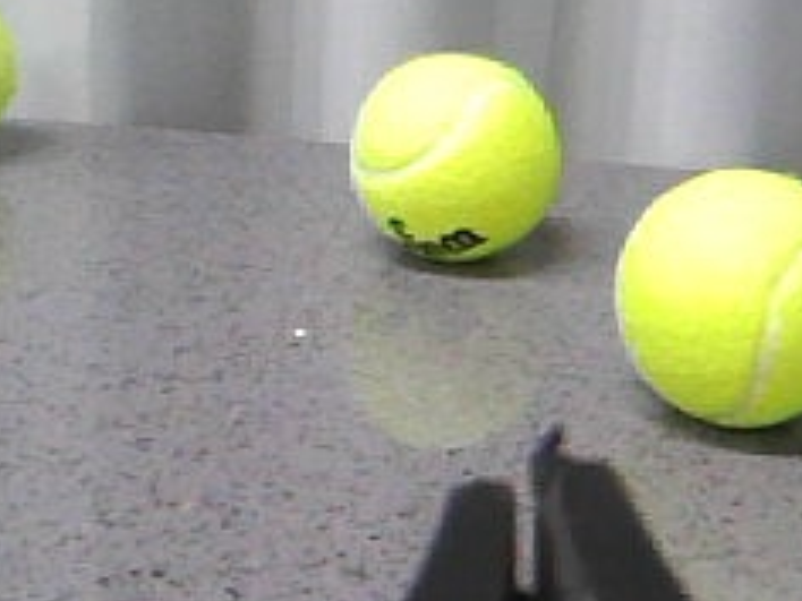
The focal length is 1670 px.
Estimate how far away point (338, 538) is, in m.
0.362
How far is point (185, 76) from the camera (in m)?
0.687
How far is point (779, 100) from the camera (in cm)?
68.2
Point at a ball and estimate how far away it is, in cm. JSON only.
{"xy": [745, 276], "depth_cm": 40.4}
